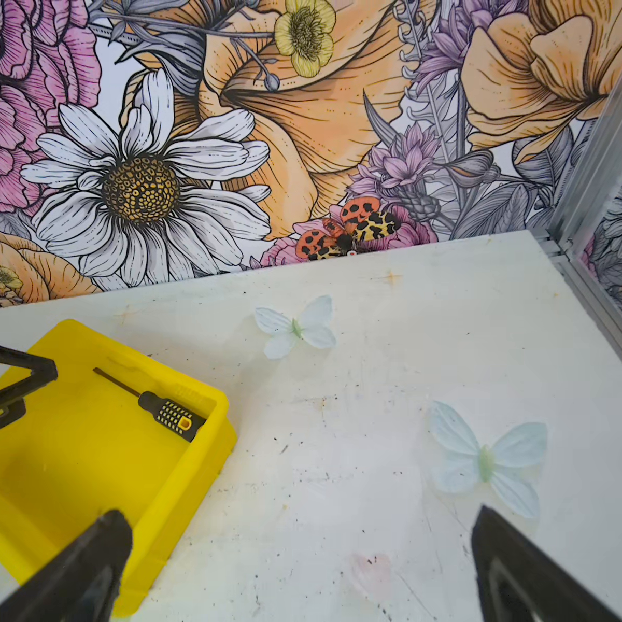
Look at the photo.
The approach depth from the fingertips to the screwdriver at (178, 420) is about 0.214m.
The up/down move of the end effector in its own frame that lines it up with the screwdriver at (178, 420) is 0.147m down.
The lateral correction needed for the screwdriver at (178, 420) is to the left.
